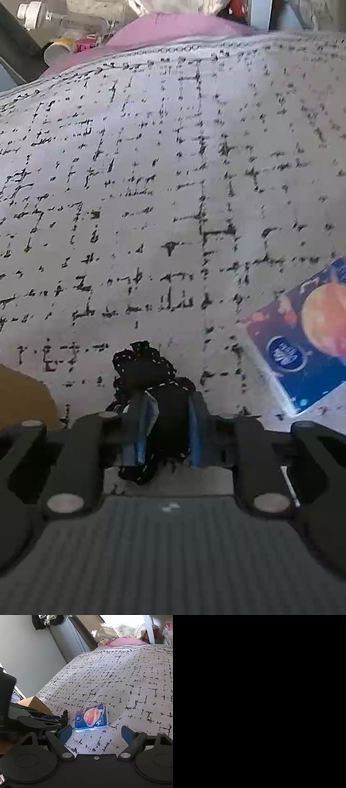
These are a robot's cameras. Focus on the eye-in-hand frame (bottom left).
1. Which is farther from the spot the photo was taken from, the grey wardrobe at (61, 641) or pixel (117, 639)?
the grey wardrobe at (61, 641)
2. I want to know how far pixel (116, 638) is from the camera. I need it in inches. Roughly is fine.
25 in
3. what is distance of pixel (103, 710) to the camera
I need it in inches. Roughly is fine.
8 in
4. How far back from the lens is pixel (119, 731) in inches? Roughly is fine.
7 in
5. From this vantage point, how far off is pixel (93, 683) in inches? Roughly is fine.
13 in
